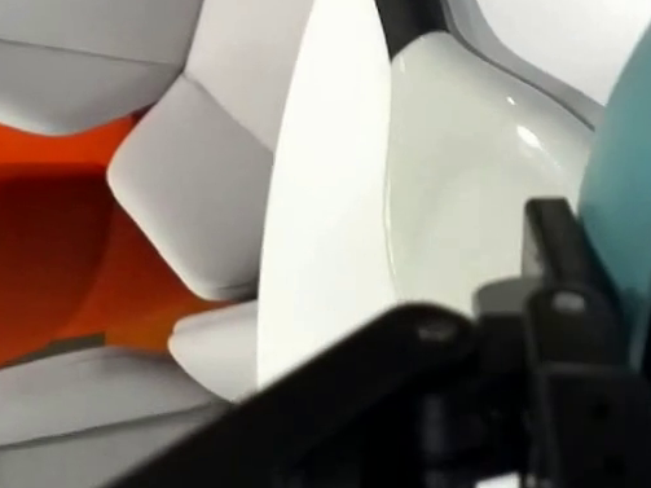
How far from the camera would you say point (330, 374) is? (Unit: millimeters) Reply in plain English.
I'd estimate 112 millimeters.
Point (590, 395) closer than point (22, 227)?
Yes.
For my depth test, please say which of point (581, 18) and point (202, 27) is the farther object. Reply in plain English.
Point (202, 27) is more distant.
